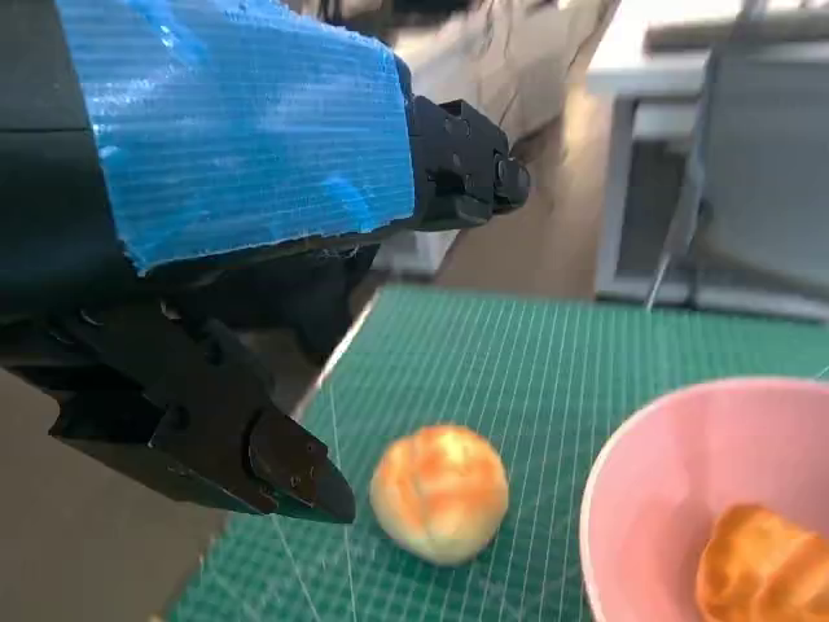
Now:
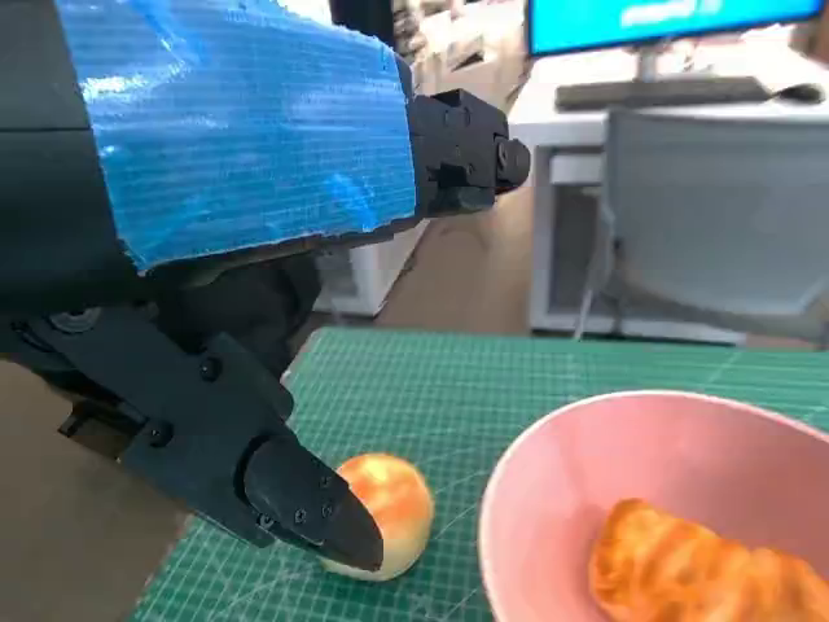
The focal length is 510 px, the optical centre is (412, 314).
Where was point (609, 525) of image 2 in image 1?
[722, 531]
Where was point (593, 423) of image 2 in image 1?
[706, 413]
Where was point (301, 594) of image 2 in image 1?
[366, 569]
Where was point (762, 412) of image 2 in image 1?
out of view
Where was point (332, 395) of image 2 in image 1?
[398, 360]
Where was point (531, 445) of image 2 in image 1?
[634, 435]
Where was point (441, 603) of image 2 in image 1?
[517, 593]
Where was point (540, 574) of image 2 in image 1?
[636, 579]
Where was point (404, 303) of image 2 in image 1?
[464, 263]
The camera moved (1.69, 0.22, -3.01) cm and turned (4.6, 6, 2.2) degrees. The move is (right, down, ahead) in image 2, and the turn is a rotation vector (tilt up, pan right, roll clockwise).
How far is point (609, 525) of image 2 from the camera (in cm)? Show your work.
Same point in image 1: (722, 531)
Lens distortion: small
With the camera's turn undone = (722, 531) rotated by (-4.6, -6, -2.2) degrees = (671, 556)
Disparity in x = 671 - 609 = 62 px
Pixels from centre = 671 - 412 = 259 px
Depth = (focal length · move right - pixels from centre · move ahead) / disparity = (510 · 1.69 - 259 · (-3.01)) / 62 = (861.9 - (-779.59)) / 62 = 1641.49 / 62 = 26.5 cm
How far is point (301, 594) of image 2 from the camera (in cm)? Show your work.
Same point in image 1: (366, 569)
Lens distortion: small
With the camera's turn undone = (366, 569) rotated by (-4.6, -6, -2.2) degrees = (319, 629)
Disparity in y = 629 - 594 = 35 px
Pixels from centre = 629 - 314 = 315 px
Depth = (focal length · move down - pixels from centre · move ahead) / disparity = (510 · 0.22 - 315 · (-3.01)) / 35 = (112.2 - (-948.15)) / 35 = 1060.35 / 35 = 30.3 cm
